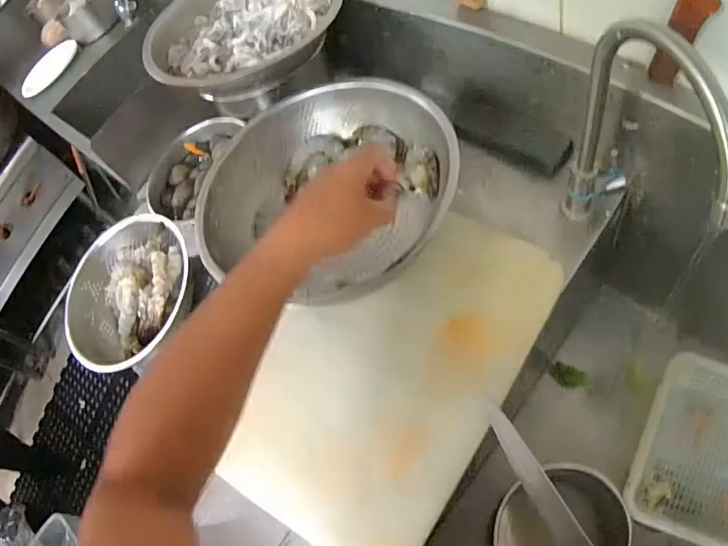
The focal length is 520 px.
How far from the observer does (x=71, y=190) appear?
1.488m

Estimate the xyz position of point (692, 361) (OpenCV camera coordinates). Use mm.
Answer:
(519, 130, 702)

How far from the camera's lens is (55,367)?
177.3 centimetres

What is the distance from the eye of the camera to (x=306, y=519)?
19.56 inches

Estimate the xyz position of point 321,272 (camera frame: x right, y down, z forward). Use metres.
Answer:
(-0.046, -0.001, 0.565)

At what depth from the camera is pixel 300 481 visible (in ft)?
1.696

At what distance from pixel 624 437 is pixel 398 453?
0.402 m

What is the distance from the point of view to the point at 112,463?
291 millimetres

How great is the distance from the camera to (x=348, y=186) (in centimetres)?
39.7

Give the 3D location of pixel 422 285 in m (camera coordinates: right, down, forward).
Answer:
(0.065, 0.014, 0.584)

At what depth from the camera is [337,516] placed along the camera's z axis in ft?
1.609

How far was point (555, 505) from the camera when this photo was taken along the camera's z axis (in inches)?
15.90

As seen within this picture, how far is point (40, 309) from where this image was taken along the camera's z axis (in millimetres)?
1709
